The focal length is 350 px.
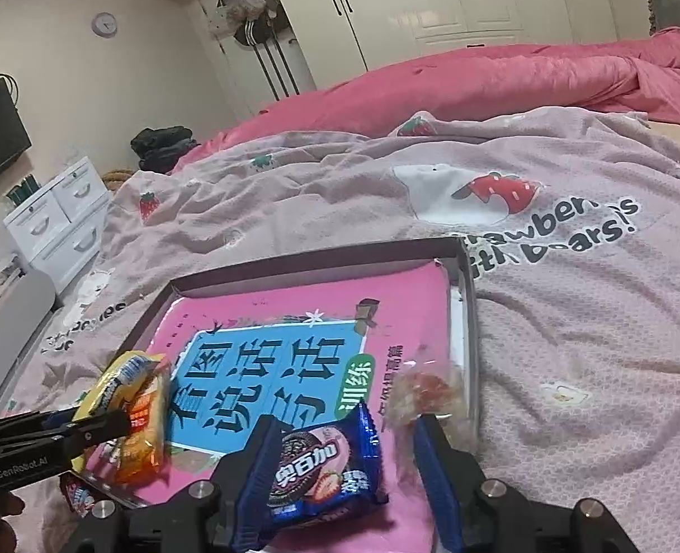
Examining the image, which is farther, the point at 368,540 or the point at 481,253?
the point at 481,253

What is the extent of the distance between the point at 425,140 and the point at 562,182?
21.8cm

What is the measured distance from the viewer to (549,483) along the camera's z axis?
111mm

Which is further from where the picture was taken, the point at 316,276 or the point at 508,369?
the point at 316,276

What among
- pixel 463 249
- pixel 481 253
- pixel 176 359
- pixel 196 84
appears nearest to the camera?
pixel 463 249

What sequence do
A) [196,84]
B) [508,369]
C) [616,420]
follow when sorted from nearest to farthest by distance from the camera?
[616,420]
[508,369]
[196,84]

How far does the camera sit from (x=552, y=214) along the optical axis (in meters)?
0.25

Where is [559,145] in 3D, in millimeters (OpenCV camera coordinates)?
(266, -176, 343)

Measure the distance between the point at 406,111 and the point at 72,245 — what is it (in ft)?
4.56

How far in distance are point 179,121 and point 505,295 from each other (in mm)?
2854

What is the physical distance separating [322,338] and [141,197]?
2.019 ft

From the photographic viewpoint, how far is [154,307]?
0.33 m

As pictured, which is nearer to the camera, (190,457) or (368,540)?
(368,540)

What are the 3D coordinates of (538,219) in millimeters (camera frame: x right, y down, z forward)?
(168, -56, 258)

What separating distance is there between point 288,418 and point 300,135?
0.51 meters

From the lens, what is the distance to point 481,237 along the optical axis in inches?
10.71

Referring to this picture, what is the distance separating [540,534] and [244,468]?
0.08 metres

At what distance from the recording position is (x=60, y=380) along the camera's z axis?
32.8 centimetres

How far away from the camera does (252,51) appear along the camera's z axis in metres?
2.70

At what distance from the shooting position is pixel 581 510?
2.09 inches

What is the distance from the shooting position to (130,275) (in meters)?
0.43

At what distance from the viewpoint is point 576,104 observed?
53.3 centimetres

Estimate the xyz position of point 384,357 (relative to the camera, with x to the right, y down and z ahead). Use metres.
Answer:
(0.028, 0.051, 0.213)
